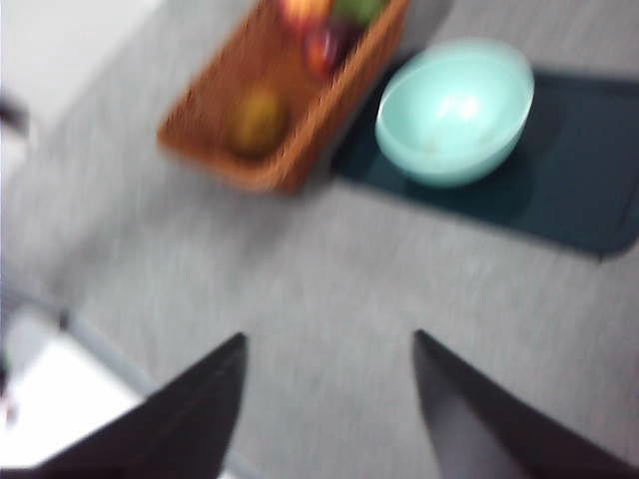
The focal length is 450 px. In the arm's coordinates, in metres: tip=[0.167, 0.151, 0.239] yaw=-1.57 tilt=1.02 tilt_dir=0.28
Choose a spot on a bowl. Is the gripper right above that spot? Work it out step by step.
Bowl: pixel (455, 105)
Where the gripper would land: (468, 460)
Offset right in the picture ≈ 0.042 m (measured parallel to the ground, though from here the point appears left of the landing spot)
Offset up in the picture ≈ 0.291 m
Picture right, in the arm's axes = (cos(yaw), sin(yaw)) = (cos(-1.57), sin(-1.57)) = (0.001, -1.000)
Picture up, in the arm's axes = (-sin(yaw), cos(yaw)) = (1.000, 0.001)
Move = offset right × picture right + offset up × picture up = 0.042 × (0.001, -1.000) + 0.291 × (1.000, 0.001) = (0.291, -0.042) m
Target = tip + move = (0.167, 0.151) + (0.291, -0.042) = (0.458, 0.109) m
Distance to move = √(0.291² + (-0.042)²) = 0.294 m
Lined up (within 0.02 m)? 0.294 ≥ 0.02, so no
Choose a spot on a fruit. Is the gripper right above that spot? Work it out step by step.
Fruit: pixel (258, 119)
Where the gripper would land: (468, 460)
Offset right in the picture ≈ -0.146 m
Offset up in the picture ≈ 0.313 m
Picture right, in the arm's axes = (cos(yaw), sin(yaw)) = (cos(-1.57), sin(-1.57)) = (0.001, -1.000)
Picture up, in the arm's axes = (-sin(yaw), cos(yaw)) = (1.000, 0.001)
Move = offset right × picture right + offset up × picture up = -0.146 × (0.001, -1.000) + 0.313 × (1.000, 0.001) = (0.313, 0.146) m
Target = tip + move = (0.167, 0.151) + (0.313, 0.146) = (0.480, 0.297) m
Distance to move = √(0.313² + 0.146²) = 0.345 m
Lined up (within 0.02 m)? 0.345 ≥ 0.02, so no
